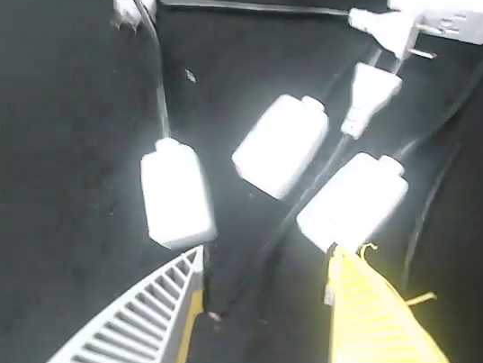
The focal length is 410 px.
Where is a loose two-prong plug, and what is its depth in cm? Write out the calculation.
Location: (365, 88)
Endpoints: (348, 133), (381, 70)
Span in the image = √((381 - 348)² + (133 - 70)²) = 71 px
Real span ≈ 3.7 cm
Distance from the camera = focal length · real span / span in the image = 410 · 3.7 / 71 = 21.4 cm
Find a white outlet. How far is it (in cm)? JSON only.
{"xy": [451, 7], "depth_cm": 20.7}
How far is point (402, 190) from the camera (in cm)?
18.5
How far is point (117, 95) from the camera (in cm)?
26.8
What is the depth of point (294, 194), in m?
0.214
